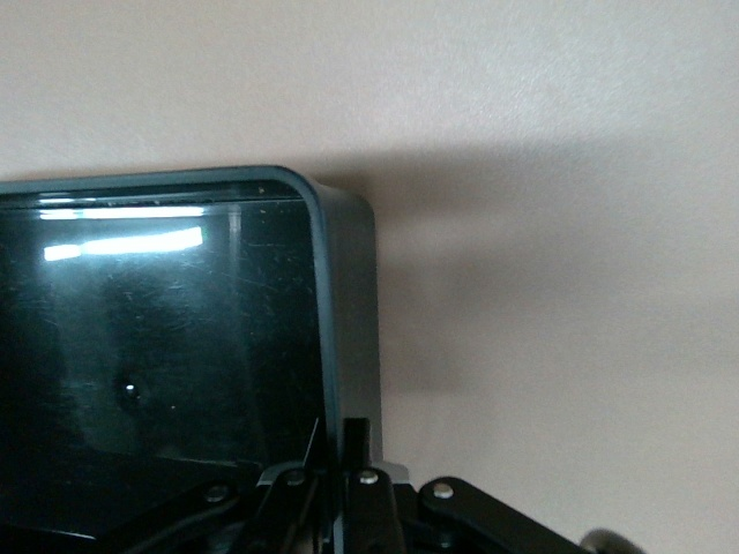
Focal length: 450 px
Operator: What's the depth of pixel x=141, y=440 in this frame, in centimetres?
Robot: approximately 27.7 centimetres
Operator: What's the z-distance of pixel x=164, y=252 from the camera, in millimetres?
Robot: approximately 241 millimetres
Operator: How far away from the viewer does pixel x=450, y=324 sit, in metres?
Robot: approximately 0.232 metres
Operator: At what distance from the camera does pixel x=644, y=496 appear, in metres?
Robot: approximately 0.237 metres
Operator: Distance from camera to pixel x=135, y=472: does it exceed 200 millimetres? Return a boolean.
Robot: true
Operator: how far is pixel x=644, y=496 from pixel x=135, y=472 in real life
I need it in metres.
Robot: approximately 0.301 metres
